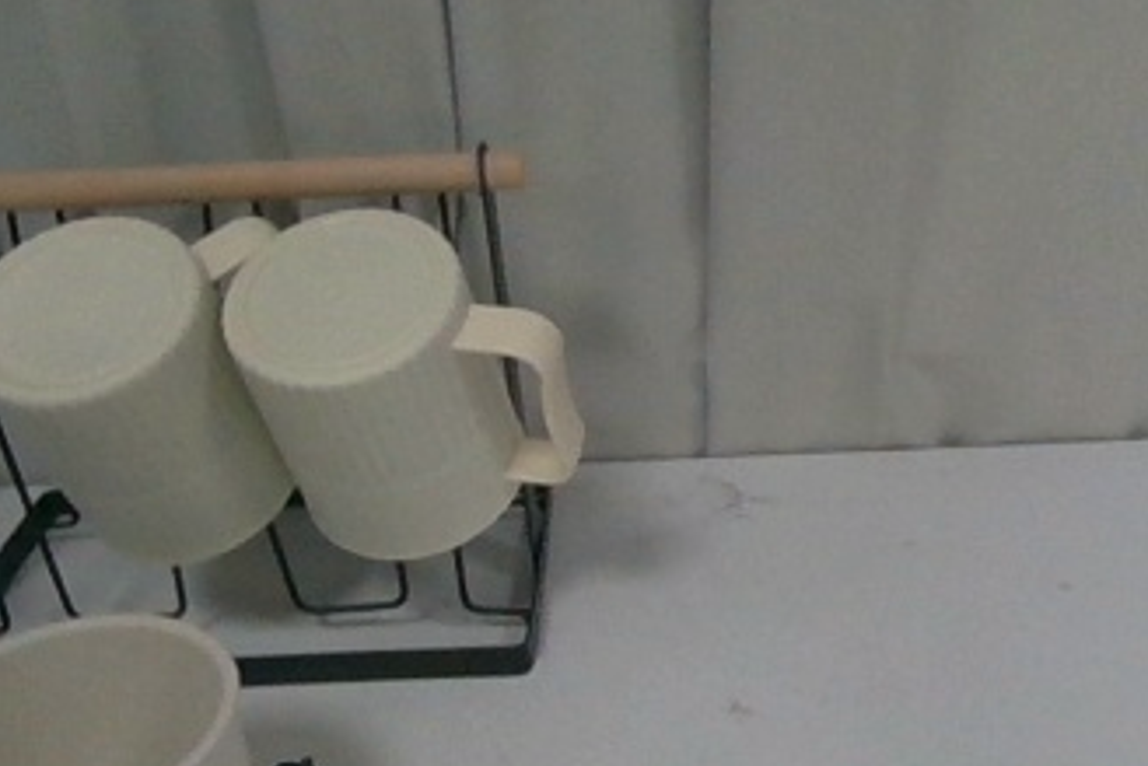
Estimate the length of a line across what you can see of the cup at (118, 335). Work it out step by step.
Physical size ≈ 11.4 cm
Edge pixels: (109, 217), (137, 555)
Apparent size = sqrt((137 - 109)^2 + (555 - 217)^2) = 339 px
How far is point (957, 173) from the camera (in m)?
0.558
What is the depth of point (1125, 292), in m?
0.599
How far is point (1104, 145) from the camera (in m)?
0.555
